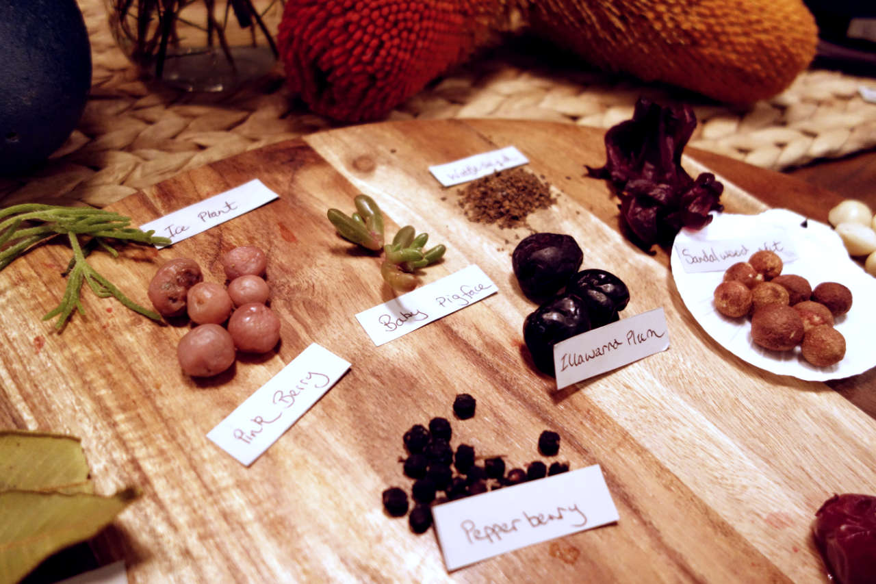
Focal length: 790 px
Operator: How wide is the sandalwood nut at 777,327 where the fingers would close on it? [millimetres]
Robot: Approximately 15 mm
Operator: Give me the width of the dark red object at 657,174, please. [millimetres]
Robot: Approximately 42 mm
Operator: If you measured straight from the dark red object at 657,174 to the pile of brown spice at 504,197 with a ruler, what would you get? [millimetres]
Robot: Approximately 55 mm
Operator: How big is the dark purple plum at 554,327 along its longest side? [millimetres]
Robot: Approximately 22 mm
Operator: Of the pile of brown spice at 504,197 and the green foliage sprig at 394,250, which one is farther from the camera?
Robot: The pile of brown spice
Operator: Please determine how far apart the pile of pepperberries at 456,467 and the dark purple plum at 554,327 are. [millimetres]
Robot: Approximately 47 mm
